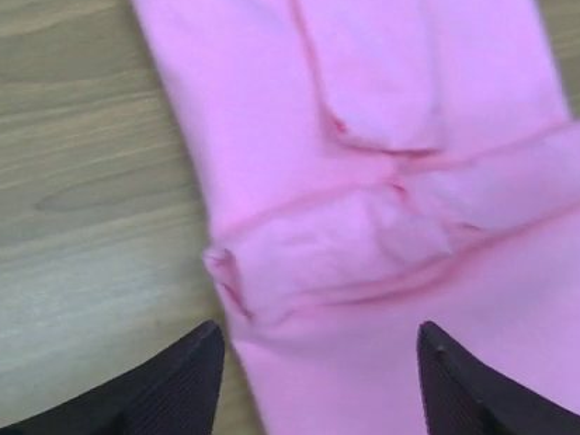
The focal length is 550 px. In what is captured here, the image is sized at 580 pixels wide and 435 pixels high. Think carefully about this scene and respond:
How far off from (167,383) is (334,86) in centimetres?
19.6

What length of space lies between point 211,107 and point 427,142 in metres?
0.107

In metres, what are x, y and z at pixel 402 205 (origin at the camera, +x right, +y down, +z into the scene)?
(0.055, -0.006, 0.265)

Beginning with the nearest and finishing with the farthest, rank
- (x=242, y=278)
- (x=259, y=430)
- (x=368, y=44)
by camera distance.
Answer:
1. (x=242, y=278)
2. (x=259, y=430)
3. (x=368, y=44)

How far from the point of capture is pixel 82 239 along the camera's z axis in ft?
0.862

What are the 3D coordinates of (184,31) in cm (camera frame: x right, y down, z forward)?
(-4.9, -8.7, 27.1)

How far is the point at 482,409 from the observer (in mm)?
93

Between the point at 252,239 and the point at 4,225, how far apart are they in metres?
0.113

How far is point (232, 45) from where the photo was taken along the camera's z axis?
0.900 feet

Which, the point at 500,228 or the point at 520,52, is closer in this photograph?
the point at 500,228

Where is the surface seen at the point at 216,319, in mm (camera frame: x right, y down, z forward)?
(-35, 49, 266)

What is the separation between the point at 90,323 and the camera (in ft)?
0.846

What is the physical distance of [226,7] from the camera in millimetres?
276

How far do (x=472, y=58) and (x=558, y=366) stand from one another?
0.174 metres

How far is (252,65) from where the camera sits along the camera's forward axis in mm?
275

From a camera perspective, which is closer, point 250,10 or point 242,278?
point 242,278

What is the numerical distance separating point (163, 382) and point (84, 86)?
19.8cm

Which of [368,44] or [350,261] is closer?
[350,261]

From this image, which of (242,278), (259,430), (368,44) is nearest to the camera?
(242,278)

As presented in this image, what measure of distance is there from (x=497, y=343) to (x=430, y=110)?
12.6 centimetres

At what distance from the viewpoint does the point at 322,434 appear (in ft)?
0.845

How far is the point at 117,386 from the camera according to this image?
10.1 cm

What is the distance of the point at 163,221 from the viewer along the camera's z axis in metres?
0.269
